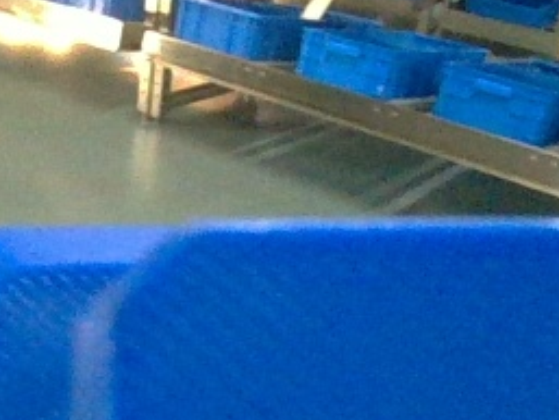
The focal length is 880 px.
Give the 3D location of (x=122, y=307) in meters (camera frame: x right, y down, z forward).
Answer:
(-0.010, 0.006, 0.056)

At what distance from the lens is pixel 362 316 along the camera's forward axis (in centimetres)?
6.6

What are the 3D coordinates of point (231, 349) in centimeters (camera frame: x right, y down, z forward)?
(-0.3, 1.0, 6.0)

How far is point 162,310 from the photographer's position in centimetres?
5.8

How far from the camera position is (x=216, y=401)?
5.8 cm

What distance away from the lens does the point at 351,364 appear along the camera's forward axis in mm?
65

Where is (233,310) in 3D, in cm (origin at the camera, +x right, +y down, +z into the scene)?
(-0.3, 0.7, 6.0)

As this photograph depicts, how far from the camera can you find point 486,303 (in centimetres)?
6.9

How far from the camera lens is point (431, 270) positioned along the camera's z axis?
6.8 centimetres

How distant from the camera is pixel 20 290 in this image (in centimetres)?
7.4

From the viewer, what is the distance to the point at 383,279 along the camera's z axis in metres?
0.067

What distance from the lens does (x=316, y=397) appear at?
6.3 cm
